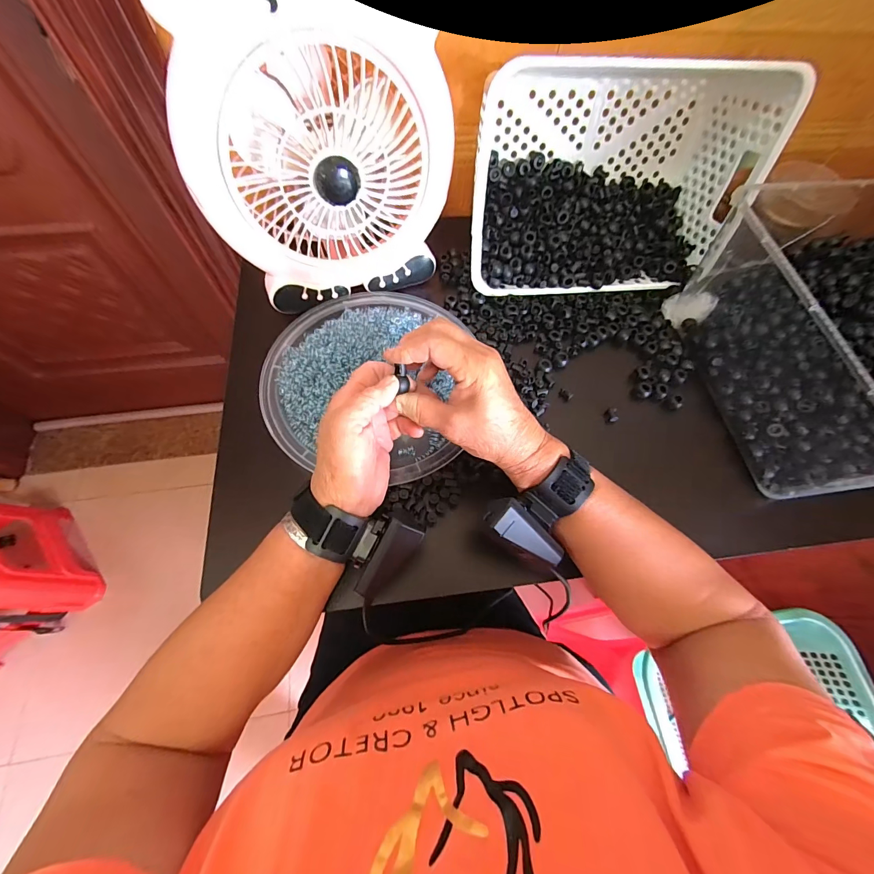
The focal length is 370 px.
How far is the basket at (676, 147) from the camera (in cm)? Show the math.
Endpoints: (481, 97), (811, 97)
Physical size ≈ 38.5 cm
Size in pixels = 811 − 481 = 330 px
Distance = focal length × physical size / size in pixels = 370 × 38.5 / 330 = 43.2 cm
